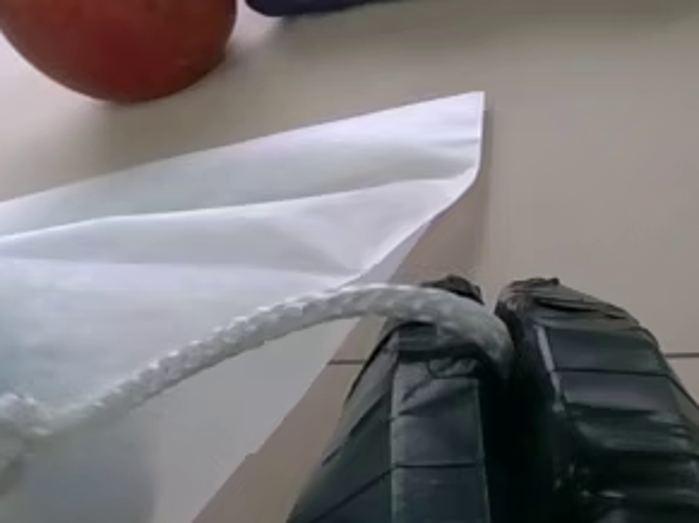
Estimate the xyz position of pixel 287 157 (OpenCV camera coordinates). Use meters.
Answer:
(-0.019, -0.032, 0.289)

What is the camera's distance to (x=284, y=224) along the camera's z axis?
0.720 ft

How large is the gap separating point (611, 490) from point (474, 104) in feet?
0.723

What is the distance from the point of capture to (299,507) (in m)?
0.066

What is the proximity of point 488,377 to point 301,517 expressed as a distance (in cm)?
2.1

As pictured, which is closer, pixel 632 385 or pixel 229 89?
pixel 632 385

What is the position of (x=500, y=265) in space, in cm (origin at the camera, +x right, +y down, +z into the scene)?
(3.5, 0.1, 21.5)

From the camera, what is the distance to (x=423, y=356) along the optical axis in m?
0.079

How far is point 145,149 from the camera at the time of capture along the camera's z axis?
0.335 meters

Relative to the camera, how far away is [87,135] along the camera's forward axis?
0.361 metres

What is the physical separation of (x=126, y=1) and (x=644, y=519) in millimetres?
305

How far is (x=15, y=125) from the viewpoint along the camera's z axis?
0.392m

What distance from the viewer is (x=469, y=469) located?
0.215 feet

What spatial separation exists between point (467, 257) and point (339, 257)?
3.1cm

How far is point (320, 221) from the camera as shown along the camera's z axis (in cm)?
22.3

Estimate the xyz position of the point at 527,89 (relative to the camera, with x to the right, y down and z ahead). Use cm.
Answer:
(5.2, -5.0, 27.1)

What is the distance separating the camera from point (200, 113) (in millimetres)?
342

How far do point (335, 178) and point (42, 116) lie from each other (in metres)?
0.175
